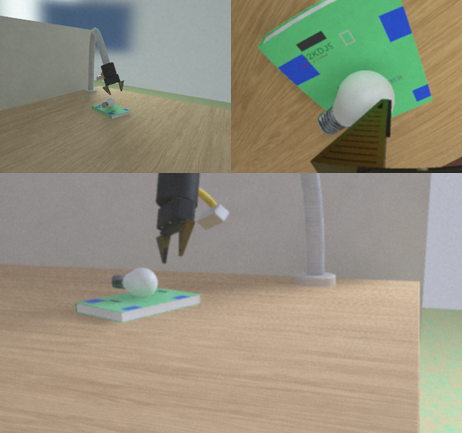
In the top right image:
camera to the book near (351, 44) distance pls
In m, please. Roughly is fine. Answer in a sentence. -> The camera is separated from the book near (351, 44) by 0.15 m.
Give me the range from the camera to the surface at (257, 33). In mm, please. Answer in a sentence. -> The z-distance from the camera to the surface at (257, 33) is 156 mm.
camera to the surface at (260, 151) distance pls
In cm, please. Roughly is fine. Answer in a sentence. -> Relative to the camera, the surface at (260, 151) sits at a depth of 36 cm.
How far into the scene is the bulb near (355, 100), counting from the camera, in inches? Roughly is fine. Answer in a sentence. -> The bulb near (355, 100) appears at a camera distance of 6 in.
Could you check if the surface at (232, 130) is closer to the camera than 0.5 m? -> yes
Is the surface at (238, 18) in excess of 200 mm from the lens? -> no
